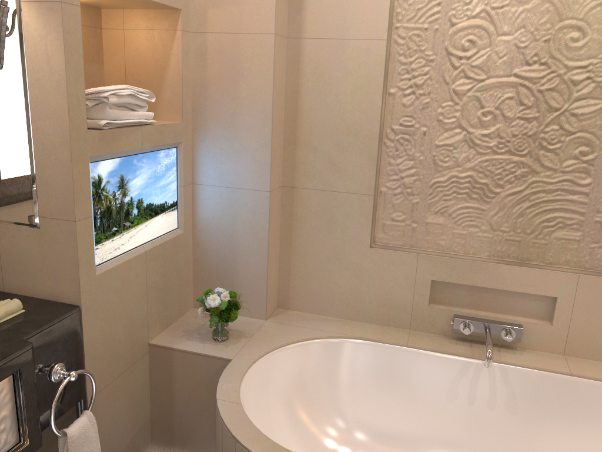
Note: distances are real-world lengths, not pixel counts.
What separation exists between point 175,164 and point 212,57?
1.54ft

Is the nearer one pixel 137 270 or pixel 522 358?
pixel 137 270

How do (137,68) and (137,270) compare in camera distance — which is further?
(137,68)

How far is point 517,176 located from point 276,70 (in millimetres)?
1069

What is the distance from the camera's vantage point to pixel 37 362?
1535 mm

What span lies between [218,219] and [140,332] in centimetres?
59

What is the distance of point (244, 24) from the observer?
2.10 metres

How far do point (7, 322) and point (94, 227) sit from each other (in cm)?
39

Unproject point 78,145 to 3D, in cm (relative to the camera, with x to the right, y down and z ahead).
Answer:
(-68, -25, 160)

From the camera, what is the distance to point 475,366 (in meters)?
2.15

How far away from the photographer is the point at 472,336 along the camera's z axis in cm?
229

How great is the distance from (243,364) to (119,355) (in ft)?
1.51

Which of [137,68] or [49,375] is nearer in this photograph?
[49,375]

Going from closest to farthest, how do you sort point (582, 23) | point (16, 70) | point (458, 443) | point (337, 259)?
point (16, 70) → point (582, 23) → point (458, 443) → point (337, 259)

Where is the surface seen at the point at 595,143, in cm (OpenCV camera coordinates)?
(113, -32, 200)

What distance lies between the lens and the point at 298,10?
2.18 m

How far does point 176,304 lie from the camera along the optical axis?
233 centimetres

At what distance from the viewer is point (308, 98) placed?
7.39 feet

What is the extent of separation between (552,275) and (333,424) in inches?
43.3

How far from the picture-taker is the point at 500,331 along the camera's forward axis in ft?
7.24

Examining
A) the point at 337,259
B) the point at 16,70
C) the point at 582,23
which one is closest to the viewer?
the point at 16,70

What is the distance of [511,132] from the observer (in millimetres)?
2079

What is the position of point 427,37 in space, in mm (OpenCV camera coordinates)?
(504, -751, 2085)
